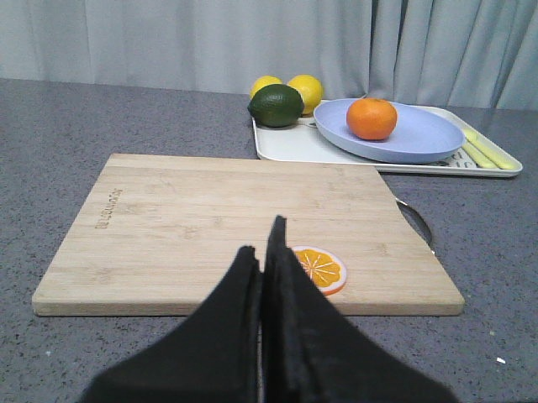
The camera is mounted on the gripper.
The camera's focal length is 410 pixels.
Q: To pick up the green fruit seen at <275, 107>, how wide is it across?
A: 8.5 cm
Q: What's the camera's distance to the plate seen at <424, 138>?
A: 67.5 cm
